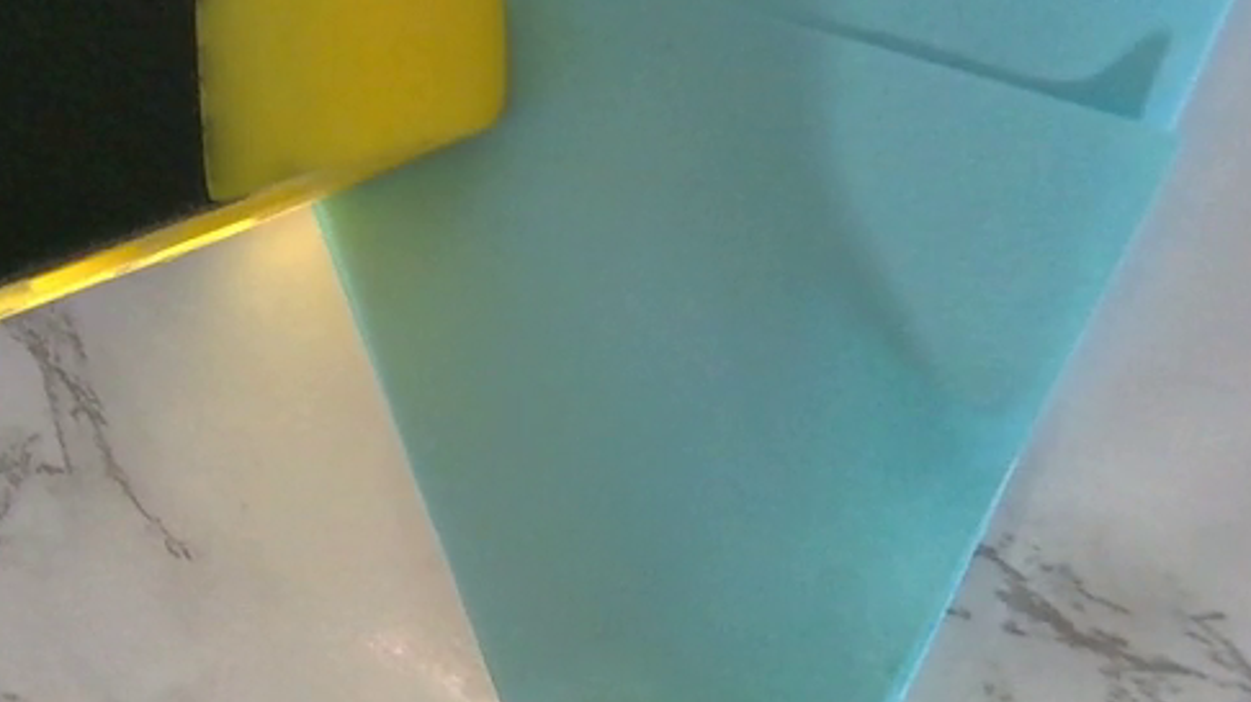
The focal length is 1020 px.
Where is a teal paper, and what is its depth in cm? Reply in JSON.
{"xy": [724, 327], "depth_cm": 8.5}
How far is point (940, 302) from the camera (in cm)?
7.7
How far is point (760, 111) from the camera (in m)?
0.082
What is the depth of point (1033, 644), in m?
0.077
